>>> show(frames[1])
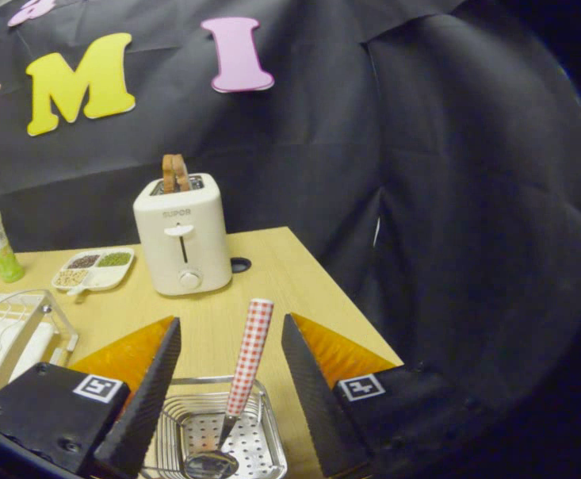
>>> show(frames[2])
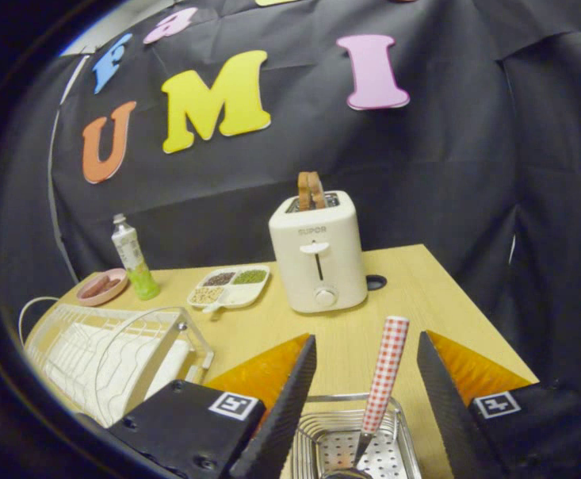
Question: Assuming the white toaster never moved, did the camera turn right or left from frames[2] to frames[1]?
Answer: right

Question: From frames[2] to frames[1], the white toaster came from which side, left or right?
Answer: right

